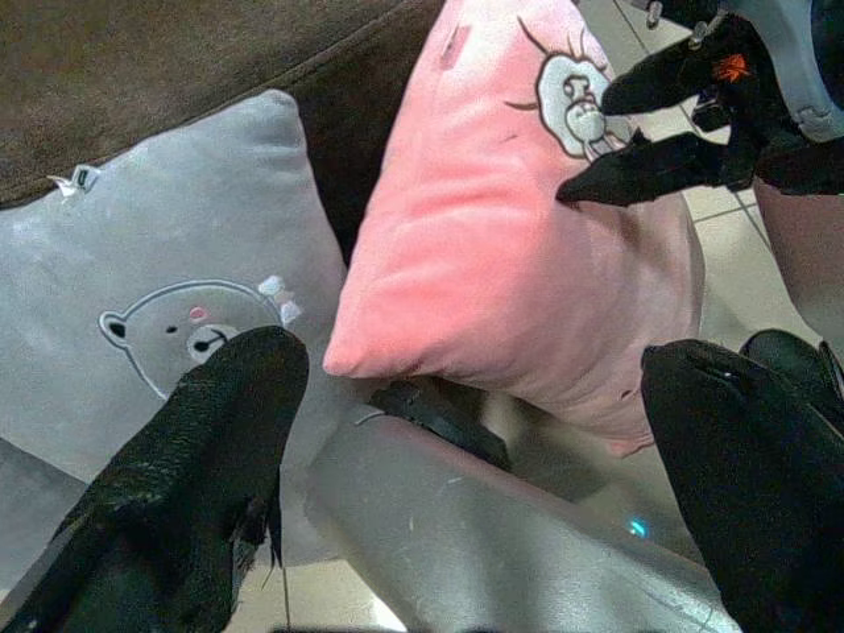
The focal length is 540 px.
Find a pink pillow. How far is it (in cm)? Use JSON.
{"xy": [484, 284], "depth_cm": 29.5}
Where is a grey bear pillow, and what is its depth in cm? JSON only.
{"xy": [198, 240], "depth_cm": 25.2}
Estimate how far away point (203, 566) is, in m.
0.064
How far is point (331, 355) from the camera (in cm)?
28.8
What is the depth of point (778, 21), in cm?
17.3
